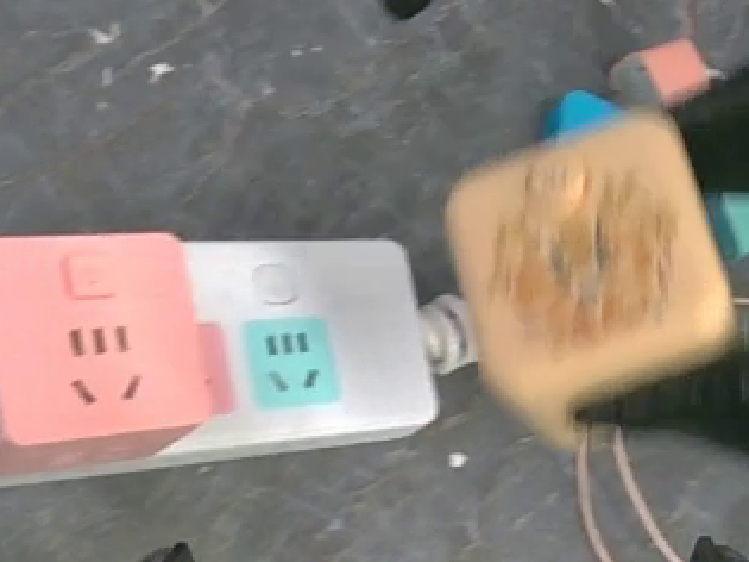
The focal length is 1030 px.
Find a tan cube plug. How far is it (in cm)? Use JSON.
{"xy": [590, 267], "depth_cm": 22.5}
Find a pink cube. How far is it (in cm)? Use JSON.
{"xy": [79, 336], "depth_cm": 28.9}
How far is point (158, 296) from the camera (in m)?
0.303
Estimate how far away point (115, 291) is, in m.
0.297
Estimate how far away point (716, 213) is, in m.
0.536
